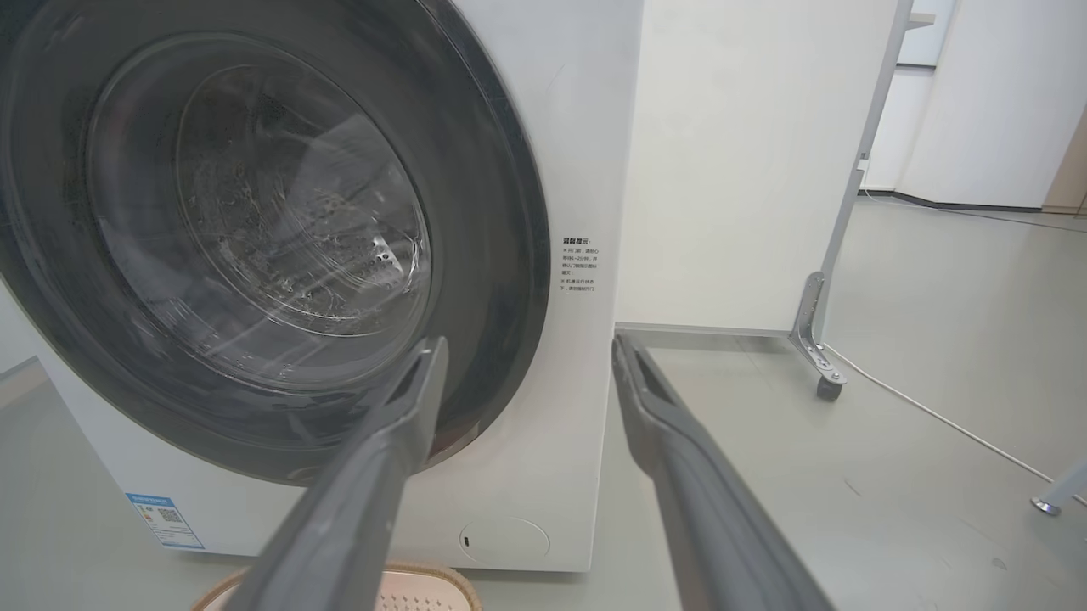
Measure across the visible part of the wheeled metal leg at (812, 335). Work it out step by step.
Physical span ~ 26.5 cm
Edges: (803, 291), (825, 399)
Span in pixels = sqrt((825 - 803)**2 + (399 - 291)**2) = 110 px
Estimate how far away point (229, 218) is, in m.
0.400
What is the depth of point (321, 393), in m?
0.418
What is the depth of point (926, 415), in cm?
87.1
